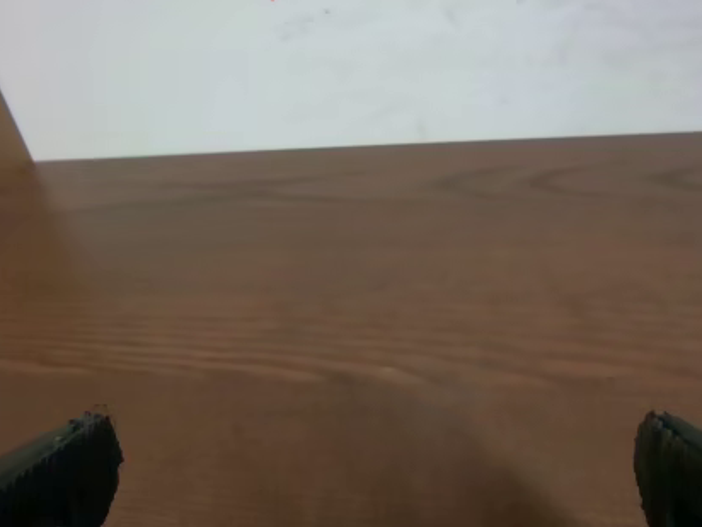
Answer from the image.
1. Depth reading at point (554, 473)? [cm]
26.6 centimetres
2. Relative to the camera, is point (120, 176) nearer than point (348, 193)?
no
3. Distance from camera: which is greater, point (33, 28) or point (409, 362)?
point (33, 28)
